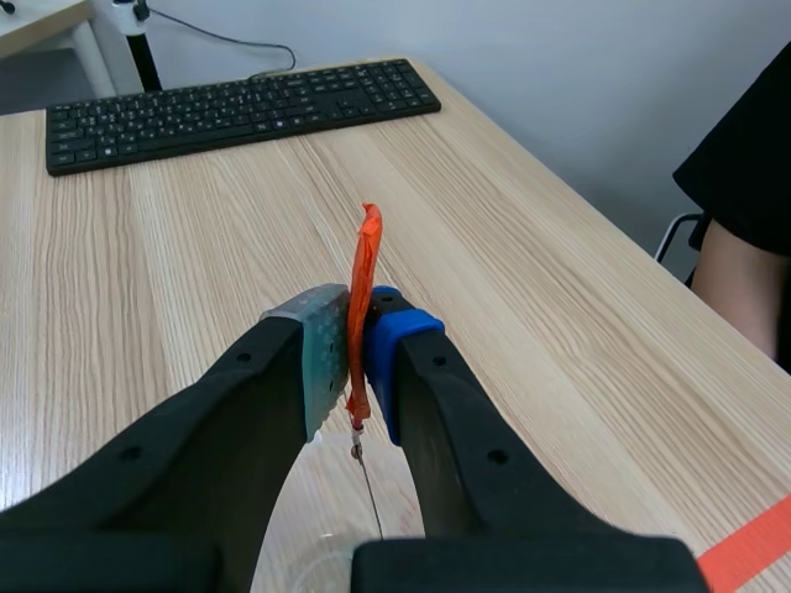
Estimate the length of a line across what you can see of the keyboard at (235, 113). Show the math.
Real size ≈ 41.2 cm
Opposite edges: (46, 142), (426, 85)
Apparent size = √((426 − 46)² + (142 − 85)²) = 384 px
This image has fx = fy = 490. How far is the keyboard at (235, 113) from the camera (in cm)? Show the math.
Distance from the camera = focal length × real size ÷ apparent size = 490 × 41.2 ÷ 384 = 52.6 cm
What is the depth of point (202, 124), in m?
0.509
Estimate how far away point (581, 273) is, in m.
0.407
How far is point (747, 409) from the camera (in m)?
0.326
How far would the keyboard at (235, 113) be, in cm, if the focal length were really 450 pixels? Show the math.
Distance from the camera = focal length × real size ÷ apparent size = 450 × 41.2 ÷ 384 = 48.3 cm
